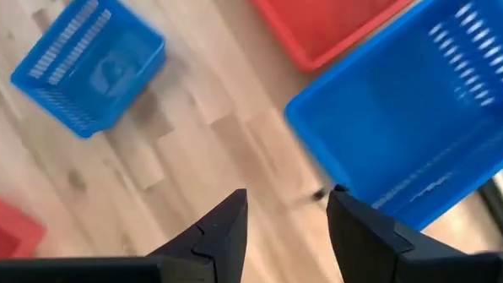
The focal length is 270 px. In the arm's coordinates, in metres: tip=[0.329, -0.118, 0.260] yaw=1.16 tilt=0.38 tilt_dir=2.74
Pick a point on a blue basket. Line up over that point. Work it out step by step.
Blue basket: at (86, 70)
Spot straight below the gripper: (271, 170)
Error right in the picture ≈ -0.249 m
Error up in the picture ≈ 0.136 m
Picture right, in the arm's axes = (cos(yaw), sin(yaw)) = (cos(1.16), sin(1.16)) = (0.399, 0.917)
Picture up, in the arm's axes = (-sin(yaw), cos(yaw)) = (-0.917, 0.399)
Move = error right × picture right + error up × picture up = -0.249 × (0.399, 0.917) + 0.136 × (-0.917, 0.399) = (-0.224, -0.174) m
Target = tip + move = (0.329, -0.118) + (-0.224, -0.174) = (0.105, -0.292) m
Distance to move = √((-0.224)² + (-0.174)²) = 0.284 m
Lined up before the move (within 0.02 m)? 0.284 ≥ 0.02, so no
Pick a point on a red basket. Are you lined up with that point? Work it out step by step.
Red basket: at (15, 231)
Spot straight below the gripper: (271, 170)
Error right in the picture ≈ -0.304 m
Error up in the picture ≈ -0.069 m
Picture right, in the arm's axes = (cos(yaw), sin(yaw)) = (cos(1.16), sin(1.16)) = (0.399, 0.917)
Picture up, in the arm's axes = (-sin(yaw), cos(yaw)) = (-0.917, 0.399)
Move = error right × picture right + error up × picture up = -0.304 × (0.399, 0.917) + (-0.069) × (-0.917, 0.399) = (-0.058, -0.306) m
Target = tip + move = (0.329, -0.118) + (-0.058, -0.306) = (0.271, -0.424) m
Distance to move = √((-0.058)² + (-0.306)²) = 0.311 m
Lined up (within 0.02 m)? 0.311 ≥ 0.02, so no
